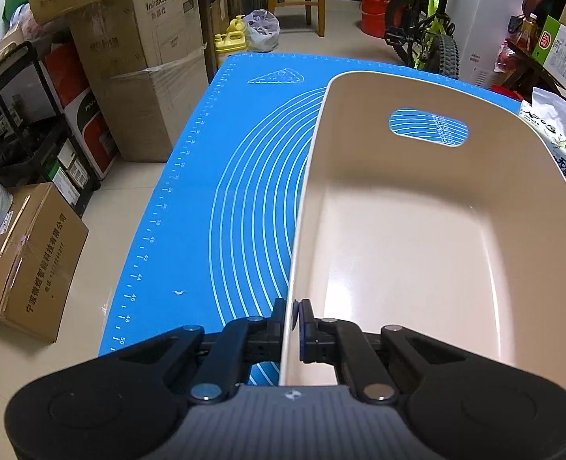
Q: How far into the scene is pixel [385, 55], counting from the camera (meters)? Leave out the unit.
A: 1.491
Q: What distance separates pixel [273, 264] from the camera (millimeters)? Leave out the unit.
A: 247
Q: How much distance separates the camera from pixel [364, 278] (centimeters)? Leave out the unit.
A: 23.8
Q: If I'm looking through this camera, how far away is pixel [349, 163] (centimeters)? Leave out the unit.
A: 27.7
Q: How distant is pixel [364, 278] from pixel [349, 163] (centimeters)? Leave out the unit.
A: 11.2
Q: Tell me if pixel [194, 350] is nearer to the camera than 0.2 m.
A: yes
